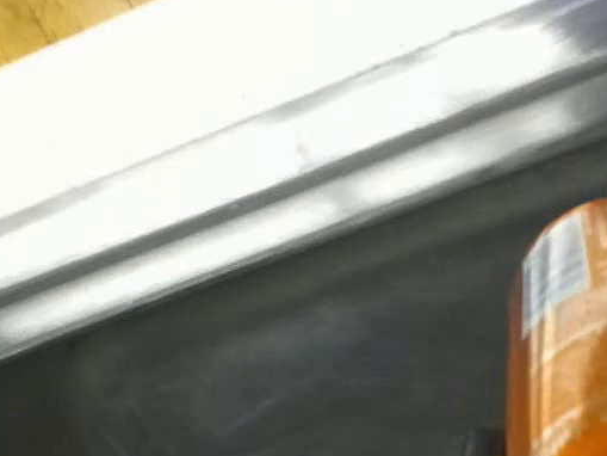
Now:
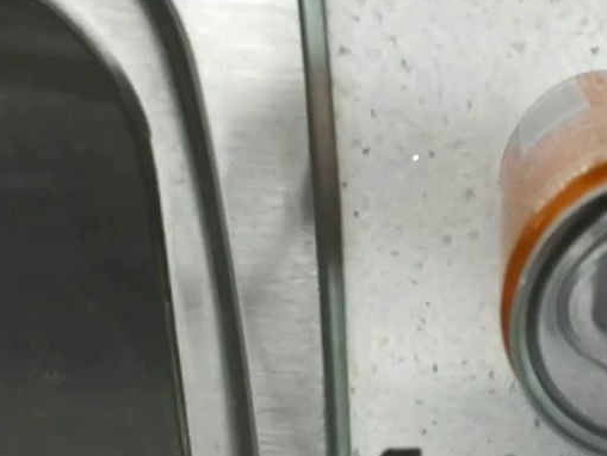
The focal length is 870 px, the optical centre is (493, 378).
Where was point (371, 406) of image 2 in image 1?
out of view
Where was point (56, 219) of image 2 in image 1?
out of view
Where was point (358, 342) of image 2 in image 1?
out of view
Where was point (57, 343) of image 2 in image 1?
out of view
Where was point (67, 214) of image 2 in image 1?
out of view
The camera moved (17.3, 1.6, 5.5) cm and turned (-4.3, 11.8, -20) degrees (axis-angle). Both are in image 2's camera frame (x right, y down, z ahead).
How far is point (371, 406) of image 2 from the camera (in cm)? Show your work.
In image 1: out of view, so can't triangulate
Estimated depth ≈ 26.7 cm
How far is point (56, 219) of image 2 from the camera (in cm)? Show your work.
In image 1: out of view, so can't triangulate
Estimated depth ≈ 36.8 cm
